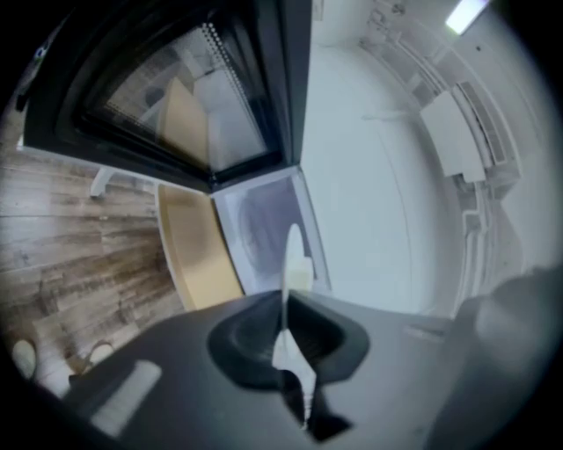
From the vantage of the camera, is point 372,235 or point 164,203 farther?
point 372,235

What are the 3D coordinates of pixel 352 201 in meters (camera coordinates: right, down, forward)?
(0.649, -0.207, 1.153)

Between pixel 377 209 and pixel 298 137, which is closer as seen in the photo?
pixel 298 137

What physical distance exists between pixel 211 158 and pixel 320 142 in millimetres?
1271

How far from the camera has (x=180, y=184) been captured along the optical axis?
0.197 m

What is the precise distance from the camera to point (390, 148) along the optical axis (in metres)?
1.109

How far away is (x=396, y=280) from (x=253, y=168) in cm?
179.4

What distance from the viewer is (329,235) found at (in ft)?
3.836

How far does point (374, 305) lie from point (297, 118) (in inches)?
70.00

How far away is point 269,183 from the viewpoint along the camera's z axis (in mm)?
331

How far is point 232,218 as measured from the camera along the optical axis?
321mm

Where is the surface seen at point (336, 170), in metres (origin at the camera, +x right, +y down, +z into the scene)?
(0.502, -0.497, 1.149)

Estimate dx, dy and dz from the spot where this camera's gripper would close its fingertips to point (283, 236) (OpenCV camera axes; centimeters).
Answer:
(-0.6, -1.9, 23.3)

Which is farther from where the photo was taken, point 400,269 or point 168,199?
point 400,269

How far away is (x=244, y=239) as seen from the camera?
333 mm

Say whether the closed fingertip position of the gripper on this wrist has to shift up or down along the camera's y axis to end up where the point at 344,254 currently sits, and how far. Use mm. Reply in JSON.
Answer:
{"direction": "down", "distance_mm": 236}

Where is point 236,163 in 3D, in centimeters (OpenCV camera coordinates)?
(-8.8, -11.3, 22.9)

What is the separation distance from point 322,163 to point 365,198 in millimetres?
534

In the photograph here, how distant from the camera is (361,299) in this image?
1173 millimetres

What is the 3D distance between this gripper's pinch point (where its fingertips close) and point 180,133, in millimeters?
199

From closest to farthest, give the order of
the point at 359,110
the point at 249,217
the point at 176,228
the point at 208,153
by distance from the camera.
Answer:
the point at 208,153, the point at 176,228, the point at 249,217, the point at 359,110

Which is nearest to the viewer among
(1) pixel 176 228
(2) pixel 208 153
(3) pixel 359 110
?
(2) pixel 208 153

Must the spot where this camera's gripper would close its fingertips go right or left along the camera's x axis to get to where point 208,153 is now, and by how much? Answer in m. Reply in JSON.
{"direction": "left", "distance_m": 0.119}

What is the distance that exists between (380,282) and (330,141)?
154.7 centimetres

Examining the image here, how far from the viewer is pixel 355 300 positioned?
117.5 centimetres

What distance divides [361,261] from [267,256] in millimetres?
1188

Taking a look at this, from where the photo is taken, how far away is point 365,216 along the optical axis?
1.154m
